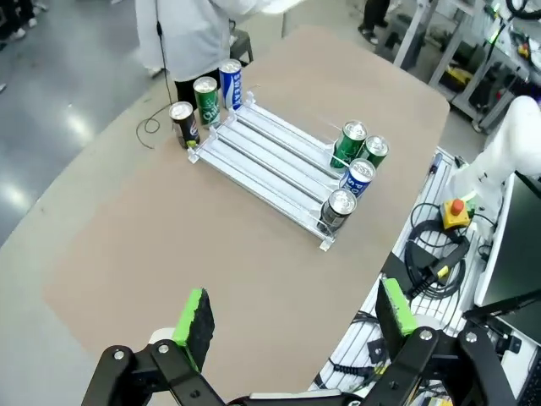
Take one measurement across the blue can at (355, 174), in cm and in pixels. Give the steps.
True size: about 4.7 cm
Opposite edges: (347, 169), (369, 183)
Size in the image = sqrt((369 - 347)^2 + (183 - 169)^2) = 26 px
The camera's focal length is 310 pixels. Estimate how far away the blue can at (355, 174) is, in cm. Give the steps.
Distance = focal length * true size / size in the image = 310 * 4.7 / 26 = 56.0 cm
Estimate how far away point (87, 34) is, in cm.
228.9
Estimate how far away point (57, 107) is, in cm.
188.3
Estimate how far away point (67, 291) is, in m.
0.55
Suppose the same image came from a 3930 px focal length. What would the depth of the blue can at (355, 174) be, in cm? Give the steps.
Distance = focal length * true size / size in the image = 3930 * 4.7 / 26 = 710.4 cm
